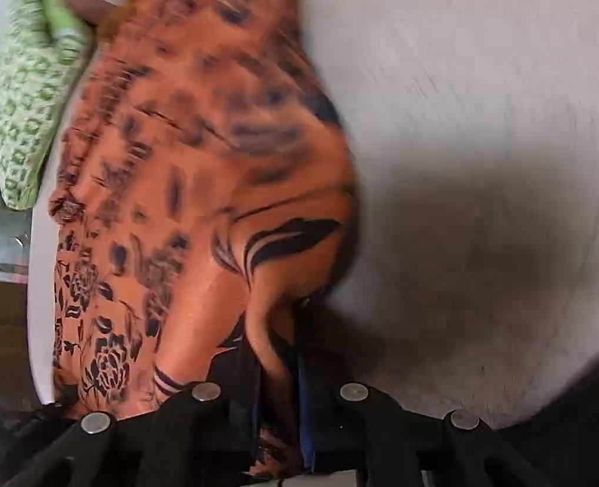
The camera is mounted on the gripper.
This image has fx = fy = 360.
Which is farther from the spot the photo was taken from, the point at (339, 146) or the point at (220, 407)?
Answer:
the point at (339, 146)
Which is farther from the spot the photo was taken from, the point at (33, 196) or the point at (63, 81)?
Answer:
the point at (33, 196)
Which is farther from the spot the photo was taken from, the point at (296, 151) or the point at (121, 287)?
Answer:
the point at (121, 287)
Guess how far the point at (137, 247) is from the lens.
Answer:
212 mm
